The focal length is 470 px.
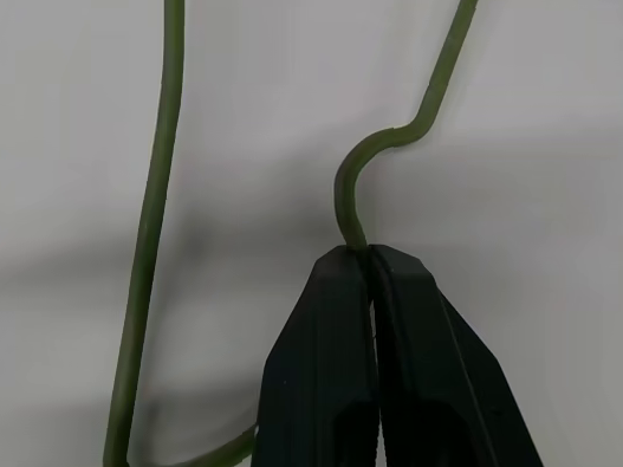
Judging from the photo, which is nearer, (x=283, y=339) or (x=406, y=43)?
(x=283, y=339)

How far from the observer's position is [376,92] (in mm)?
105

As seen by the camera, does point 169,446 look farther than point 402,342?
Yes

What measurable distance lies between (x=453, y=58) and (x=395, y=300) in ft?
0.207

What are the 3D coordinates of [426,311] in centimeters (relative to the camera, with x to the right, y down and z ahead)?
(1.8, 1.2, 7.2)

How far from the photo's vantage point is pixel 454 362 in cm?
6.6

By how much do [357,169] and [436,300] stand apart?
0.033 meters

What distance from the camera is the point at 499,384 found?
64mm

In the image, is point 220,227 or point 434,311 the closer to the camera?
point 434,311

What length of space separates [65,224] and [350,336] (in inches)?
2.58

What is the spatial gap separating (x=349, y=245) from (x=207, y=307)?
3.2 cm

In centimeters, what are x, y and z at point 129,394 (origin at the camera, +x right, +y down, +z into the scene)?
(-3.4, 3.0, 8.9)

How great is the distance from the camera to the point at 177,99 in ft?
0.317

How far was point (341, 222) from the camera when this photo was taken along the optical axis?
8.8cm

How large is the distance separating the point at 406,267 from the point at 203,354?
0.044m

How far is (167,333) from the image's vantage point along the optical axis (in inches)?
3.71

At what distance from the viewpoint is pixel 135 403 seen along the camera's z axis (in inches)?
3.56

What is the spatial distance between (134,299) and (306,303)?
0.039m

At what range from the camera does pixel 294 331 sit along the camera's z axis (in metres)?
0.069

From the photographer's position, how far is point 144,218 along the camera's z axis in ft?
0.311

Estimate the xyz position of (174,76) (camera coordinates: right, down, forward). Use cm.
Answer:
(-2.9, -3.3, 9.6)
